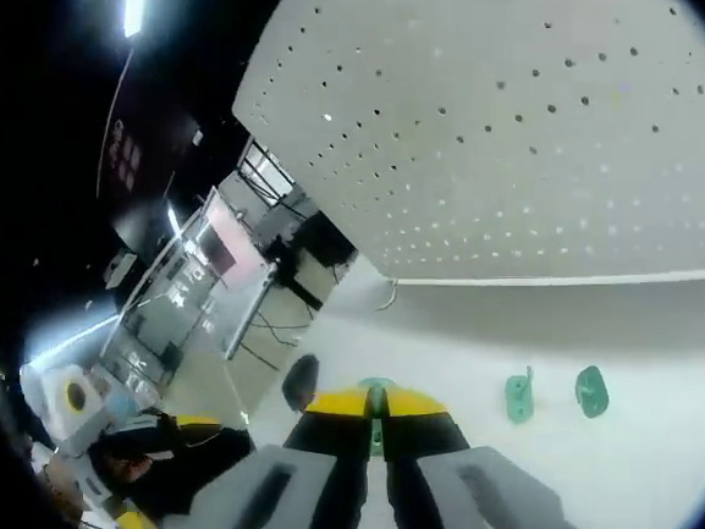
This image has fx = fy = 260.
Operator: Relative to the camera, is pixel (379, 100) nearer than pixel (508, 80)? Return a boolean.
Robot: False
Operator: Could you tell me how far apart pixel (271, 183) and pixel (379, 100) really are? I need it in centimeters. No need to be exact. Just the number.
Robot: 584
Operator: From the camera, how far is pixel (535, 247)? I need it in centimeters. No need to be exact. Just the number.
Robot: 20
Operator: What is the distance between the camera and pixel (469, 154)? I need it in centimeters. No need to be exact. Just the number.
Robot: 17
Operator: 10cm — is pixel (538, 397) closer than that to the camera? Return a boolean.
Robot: False
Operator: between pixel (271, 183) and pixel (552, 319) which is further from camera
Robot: pixel (271, 183)
